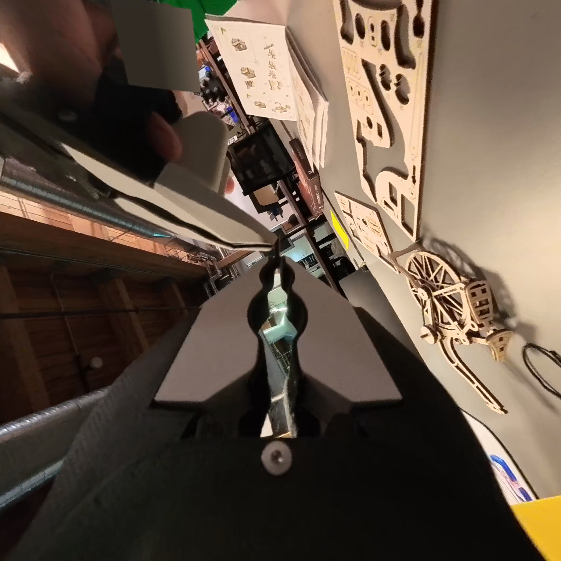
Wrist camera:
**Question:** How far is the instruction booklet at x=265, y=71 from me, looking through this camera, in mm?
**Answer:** 325 millimeters

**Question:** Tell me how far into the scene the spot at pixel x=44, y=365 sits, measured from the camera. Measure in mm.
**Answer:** 2420 millimeters

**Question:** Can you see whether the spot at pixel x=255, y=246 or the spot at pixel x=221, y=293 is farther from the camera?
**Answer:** the spot at pixel x=255, y=246

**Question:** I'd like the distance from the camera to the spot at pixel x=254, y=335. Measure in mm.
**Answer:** 83 millimeters

